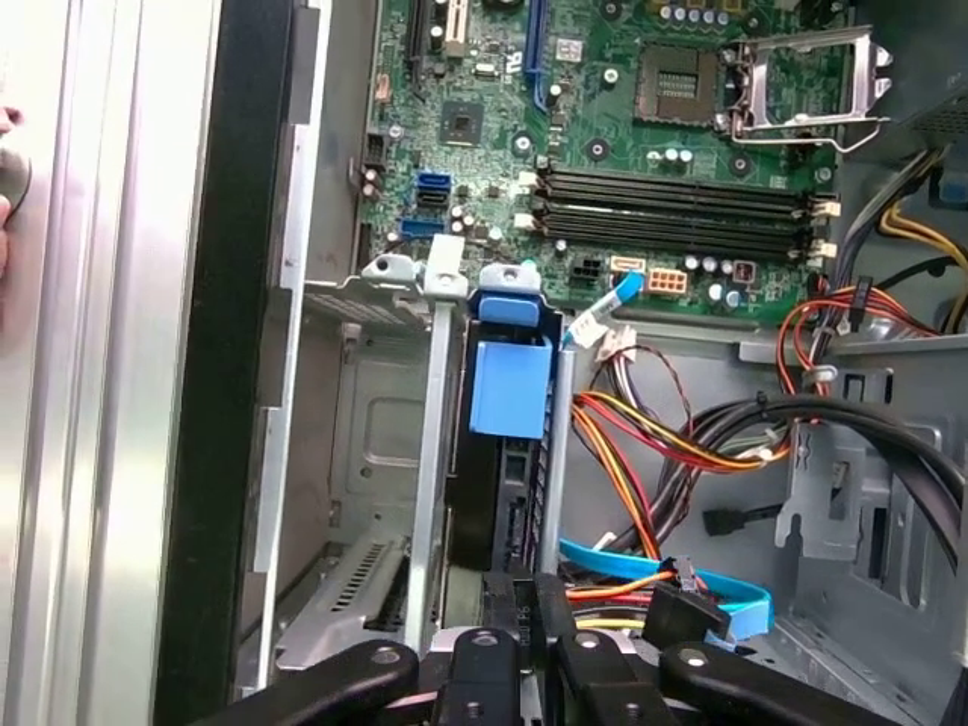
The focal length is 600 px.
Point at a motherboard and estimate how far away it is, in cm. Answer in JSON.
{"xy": [552, 132], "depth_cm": 31.2}
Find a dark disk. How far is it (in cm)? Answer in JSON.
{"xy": [596, 150], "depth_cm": 31.2}
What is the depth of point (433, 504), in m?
0.173
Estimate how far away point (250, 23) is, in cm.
15.5
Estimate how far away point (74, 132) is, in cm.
33.1
